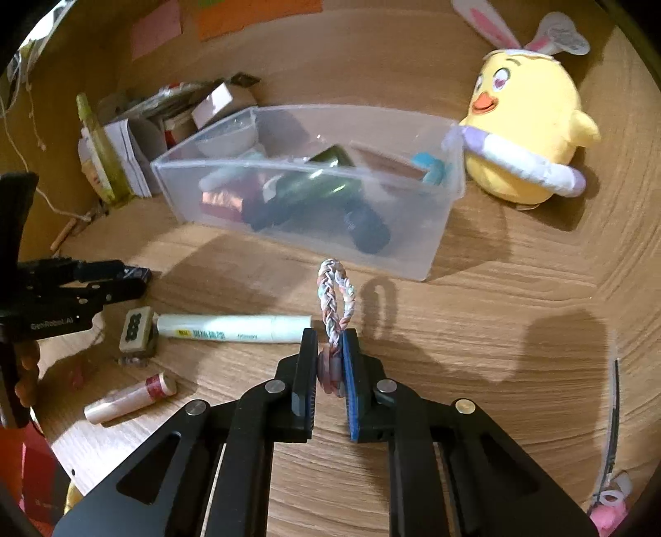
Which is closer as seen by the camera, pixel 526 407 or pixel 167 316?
pixel 526 407

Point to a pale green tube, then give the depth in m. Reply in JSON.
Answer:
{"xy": [233, 327], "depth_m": 0.139}

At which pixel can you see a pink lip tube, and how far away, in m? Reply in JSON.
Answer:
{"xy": [130, 397], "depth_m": 0.109}

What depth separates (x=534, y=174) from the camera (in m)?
0.137

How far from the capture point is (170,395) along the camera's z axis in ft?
0.392

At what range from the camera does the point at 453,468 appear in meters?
0.048

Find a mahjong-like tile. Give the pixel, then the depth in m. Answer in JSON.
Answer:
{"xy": [133, 329], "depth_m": 0.140}

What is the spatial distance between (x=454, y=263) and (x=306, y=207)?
0.115 meters

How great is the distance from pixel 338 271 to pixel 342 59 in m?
0.313

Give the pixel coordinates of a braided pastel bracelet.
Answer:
[337,298]

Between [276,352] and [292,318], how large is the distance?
24mm

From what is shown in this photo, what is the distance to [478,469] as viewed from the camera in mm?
40

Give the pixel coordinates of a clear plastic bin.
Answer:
(410,237)

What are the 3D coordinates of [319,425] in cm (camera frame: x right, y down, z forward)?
(-0.3, 7.6, 11.3)

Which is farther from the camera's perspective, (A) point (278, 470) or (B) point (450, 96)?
(B) point (450, 96)

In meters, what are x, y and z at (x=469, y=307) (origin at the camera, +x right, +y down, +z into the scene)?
(0.095, 0.022, 0.149)

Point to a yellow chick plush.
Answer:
(525,128)

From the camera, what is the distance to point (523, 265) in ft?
0.544

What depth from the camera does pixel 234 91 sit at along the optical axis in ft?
0.883

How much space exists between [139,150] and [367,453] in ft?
1.333

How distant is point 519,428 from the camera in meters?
0.092

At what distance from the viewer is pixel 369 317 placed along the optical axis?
154 millimetres

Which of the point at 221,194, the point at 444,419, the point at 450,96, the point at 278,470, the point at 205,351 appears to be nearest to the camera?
the point at 444,419
